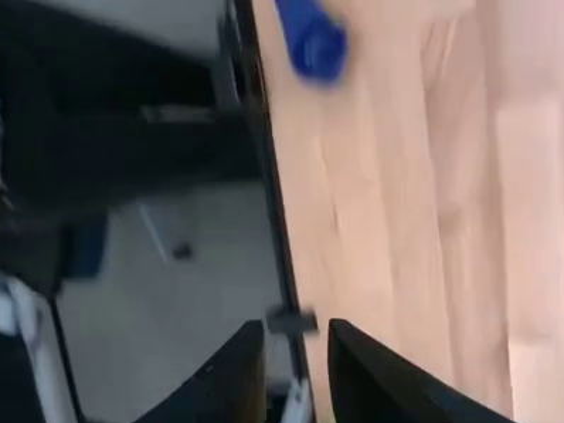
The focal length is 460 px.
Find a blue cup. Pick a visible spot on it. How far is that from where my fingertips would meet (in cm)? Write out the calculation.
Where the fingertips would meet: at (301, 335), depth ~ 10.9 cm
Blue cup: at (315, 36), depth ~ 39.7 cm
Forward = object depth - fingertip depth = 39.7 - 10.9 = 28.8 cm
Right of the fingertips ~ 4.0 cm
Down from the fingertips ~ -20.8 cm
Total distance = sqrt(forward**2 + right**2 + down**2) = sqrt(28.8**2 + 4.0**2 + (-20.8)**2) = 35.8 cm
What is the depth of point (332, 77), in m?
0.401
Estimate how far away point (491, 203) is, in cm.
36.6
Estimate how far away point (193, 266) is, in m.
1.579
